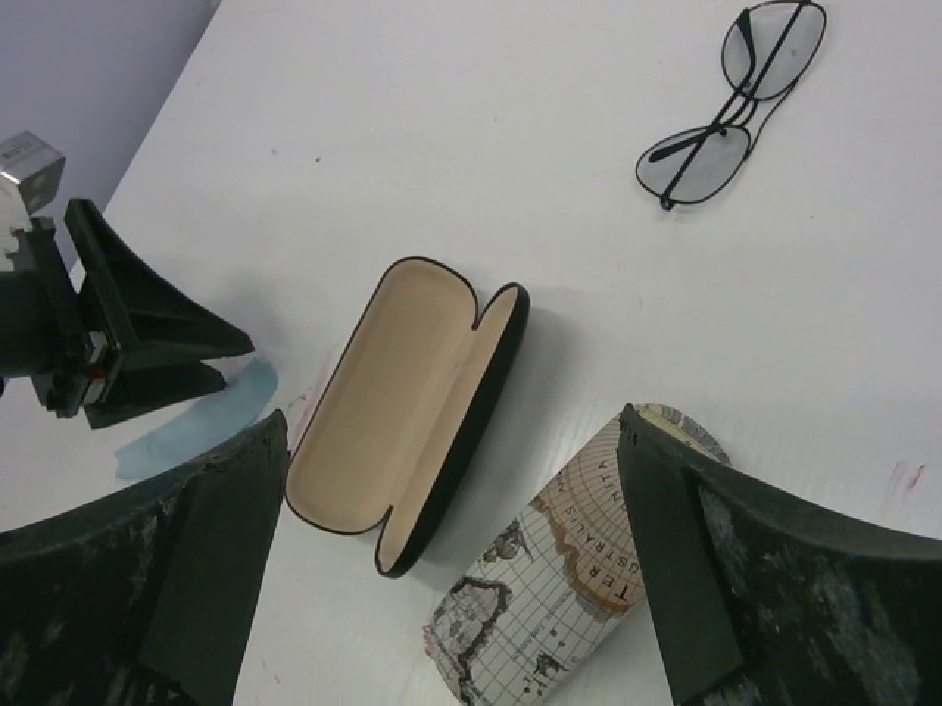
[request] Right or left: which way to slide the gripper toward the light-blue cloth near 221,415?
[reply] Left.
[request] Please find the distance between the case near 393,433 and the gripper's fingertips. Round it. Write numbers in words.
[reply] Nineteen centimetres.
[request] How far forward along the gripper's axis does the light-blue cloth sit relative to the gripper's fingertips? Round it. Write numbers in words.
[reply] Fifteen centimetres.
